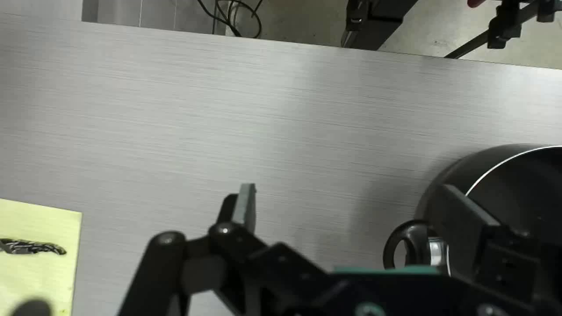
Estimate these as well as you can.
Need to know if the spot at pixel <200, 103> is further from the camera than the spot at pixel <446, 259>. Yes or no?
Yes
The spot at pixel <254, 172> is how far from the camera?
About 0.499 m
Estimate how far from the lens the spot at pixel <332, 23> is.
About 1.363 m
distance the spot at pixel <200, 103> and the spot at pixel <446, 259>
About 0.396 m
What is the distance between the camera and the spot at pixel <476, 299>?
About 0.077 m
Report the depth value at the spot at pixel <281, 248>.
About 0.097 m
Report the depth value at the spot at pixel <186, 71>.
About 0.494 m
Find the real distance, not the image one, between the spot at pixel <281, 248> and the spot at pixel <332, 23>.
About 1.417 m
